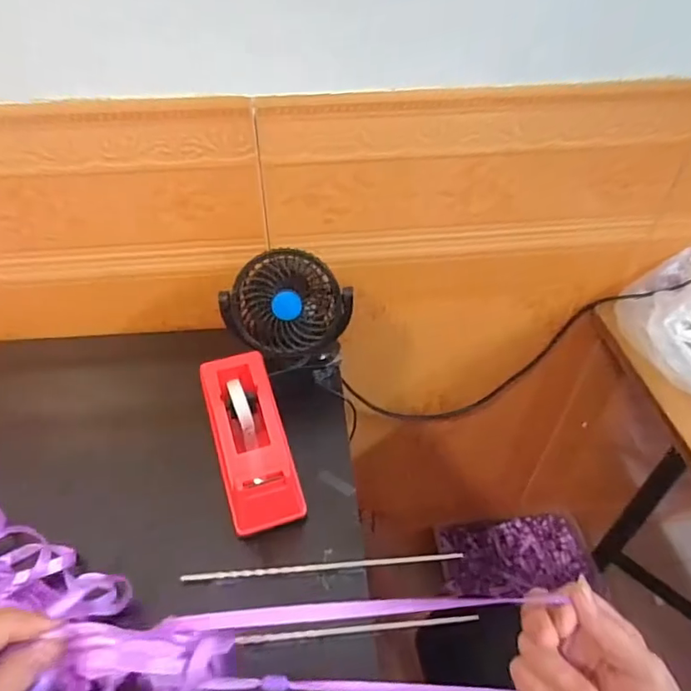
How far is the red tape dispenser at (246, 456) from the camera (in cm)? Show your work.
Edges: (230, 356), (273, 529)
Real size ≈ 15.9 cm
Size in the image = √((273 - 230)² + (529 - 356)²) = 178 px
Focal length ≈ 530 px
Depth = focal length × real size / size in the image = 530 × 15.9 / 178 = 47.3 cm
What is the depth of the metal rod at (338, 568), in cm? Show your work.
Edges: (179, 580), (463, 555)
Real size ≈ 23.0 cm
Size in the image = √((463 - 179)² + (580 - 555)²) = 285 px
Depth = focal length × real size / size in the image = 530 × 23.0 / 285 = 42.8 cm
